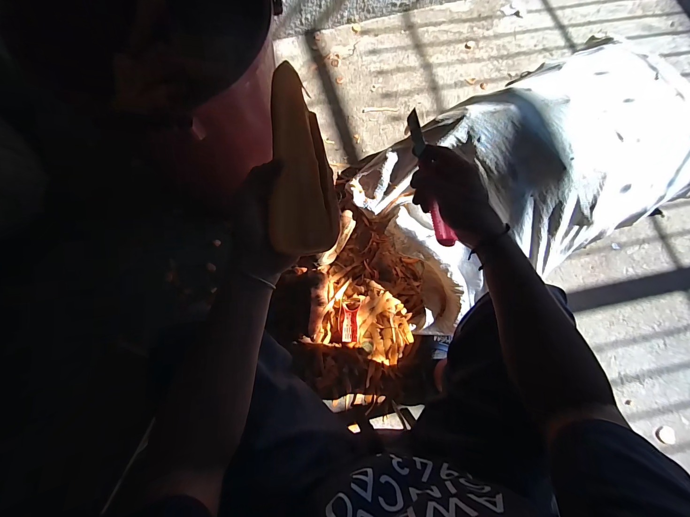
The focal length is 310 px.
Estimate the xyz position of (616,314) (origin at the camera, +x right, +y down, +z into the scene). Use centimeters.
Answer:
(88.7, 18.2, 100.4)

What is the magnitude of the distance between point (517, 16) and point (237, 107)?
1.355 meters

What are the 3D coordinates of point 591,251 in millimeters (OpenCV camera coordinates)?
(832, -25, 1036)

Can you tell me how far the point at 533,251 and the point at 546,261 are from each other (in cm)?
4.4

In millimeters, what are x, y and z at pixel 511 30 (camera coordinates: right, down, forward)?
(690, -947, 1275)

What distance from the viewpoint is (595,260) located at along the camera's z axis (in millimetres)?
1029

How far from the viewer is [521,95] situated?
794 mm

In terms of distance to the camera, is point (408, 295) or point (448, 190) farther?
point (408, 295)

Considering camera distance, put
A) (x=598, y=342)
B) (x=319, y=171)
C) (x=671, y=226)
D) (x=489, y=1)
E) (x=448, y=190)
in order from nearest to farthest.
1. (x=319, y=171)
2. (x=448, y=190)
3. (x=598, y=342)
4. (x=671, y=226)
5. (x=489, y=1)

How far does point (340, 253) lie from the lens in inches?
37.82

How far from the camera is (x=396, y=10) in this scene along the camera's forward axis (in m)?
1.240

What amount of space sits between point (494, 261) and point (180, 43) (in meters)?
0.871

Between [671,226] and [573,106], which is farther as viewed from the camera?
[671,226]

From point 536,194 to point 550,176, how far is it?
2.07 inches

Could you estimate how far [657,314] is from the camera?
1.004 m

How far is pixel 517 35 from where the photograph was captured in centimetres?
126.3

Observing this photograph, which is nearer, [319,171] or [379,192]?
[319,171]

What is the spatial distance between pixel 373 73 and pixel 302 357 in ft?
3.460

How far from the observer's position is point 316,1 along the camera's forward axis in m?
1.112

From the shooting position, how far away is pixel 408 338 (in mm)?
879

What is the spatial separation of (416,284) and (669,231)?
950 millimetres

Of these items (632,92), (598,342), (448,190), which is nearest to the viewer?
(448,190)

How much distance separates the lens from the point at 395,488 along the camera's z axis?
1.090 feet
